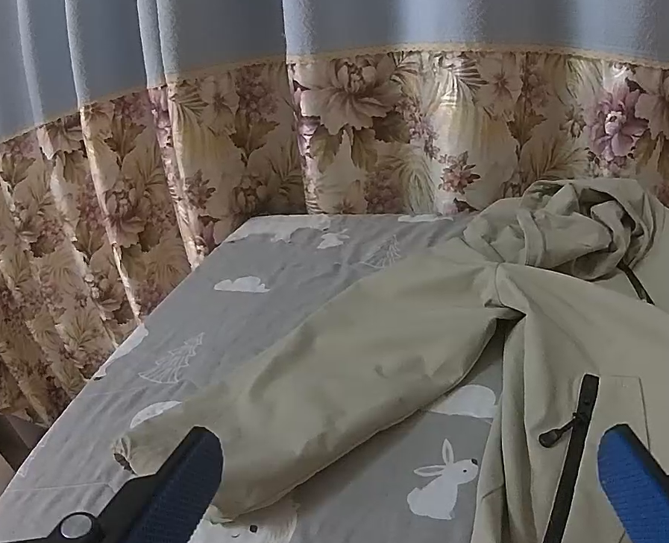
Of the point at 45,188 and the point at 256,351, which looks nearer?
the point at 256,351

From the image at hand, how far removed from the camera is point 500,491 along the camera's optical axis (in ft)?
0.800

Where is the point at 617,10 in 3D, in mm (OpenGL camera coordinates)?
(382, 386, -487)

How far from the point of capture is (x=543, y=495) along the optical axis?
0.239 meters

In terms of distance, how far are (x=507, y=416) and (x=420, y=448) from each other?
0.067m

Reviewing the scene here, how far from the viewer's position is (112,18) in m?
0.659

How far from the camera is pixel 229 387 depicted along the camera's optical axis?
0.370 metres

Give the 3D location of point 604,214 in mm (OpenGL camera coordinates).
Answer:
(306, 71, -461)

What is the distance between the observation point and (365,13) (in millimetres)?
610

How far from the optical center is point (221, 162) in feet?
2.353

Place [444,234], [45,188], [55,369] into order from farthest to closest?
[55,369], [45,188], [444,234]

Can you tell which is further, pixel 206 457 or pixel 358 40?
pixel 358 40

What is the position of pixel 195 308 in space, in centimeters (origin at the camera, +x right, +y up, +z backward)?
(-16.7, -4.2, -53.2)

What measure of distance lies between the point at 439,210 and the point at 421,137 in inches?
4.67

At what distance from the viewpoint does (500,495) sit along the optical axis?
0.242 meters

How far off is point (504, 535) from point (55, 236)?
1154 millimetres

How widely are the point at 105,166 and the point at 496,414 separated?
0.772 metres

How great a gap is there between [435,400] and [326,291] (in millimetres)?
207

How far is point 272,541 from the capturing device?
259 mm

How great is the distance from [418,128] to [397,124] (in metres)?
0.044

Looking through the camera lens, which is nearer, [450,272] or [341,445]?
[341,445]

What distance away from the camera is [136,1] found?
2.066 ft

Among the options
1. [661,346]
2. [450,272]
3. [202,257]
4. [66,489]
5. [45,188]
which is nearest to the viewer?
[661,346]
